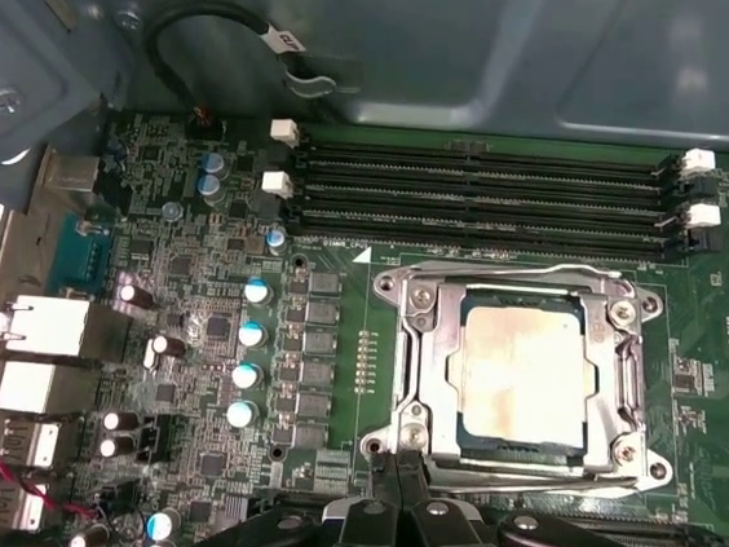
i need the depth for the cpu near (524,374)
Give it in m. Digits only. 0.169
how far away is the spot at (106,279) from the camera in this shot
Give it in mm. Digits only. 185
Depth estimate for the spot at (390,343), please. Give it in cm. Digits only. 17.9
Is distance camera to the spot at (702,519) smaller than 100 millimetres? no
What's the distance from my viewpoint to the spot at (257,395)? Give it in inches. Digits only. 6.9
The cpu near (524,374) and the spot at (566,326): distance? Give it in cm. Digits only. 2.2
